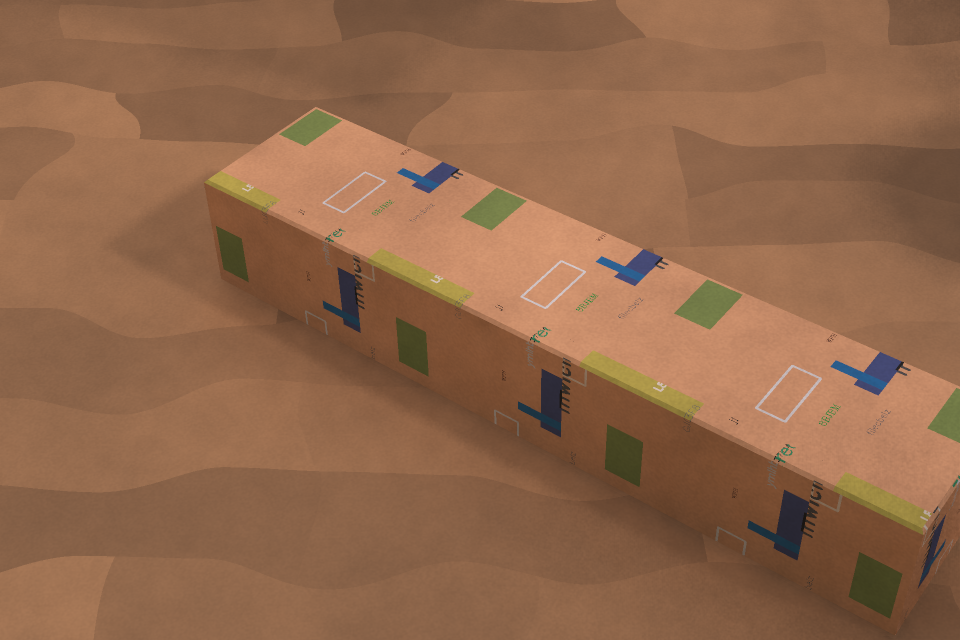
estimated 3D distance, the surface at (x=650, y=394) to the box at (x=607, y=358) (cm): 1.5
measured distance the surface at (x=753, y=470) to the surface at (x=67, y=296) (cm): 19.8
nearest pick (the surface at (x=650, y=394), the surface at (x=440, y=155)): surface at (x=650, y=394)
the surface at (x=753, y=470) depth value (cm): 30.8
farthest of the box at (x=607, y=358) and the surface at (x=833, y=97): surface at (x=833, y=97)
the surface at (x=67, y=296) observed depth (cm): 40.0
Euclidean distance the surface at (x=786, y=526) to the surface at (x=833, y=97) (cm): 19.9
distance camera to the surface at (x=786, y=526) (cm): 31.2
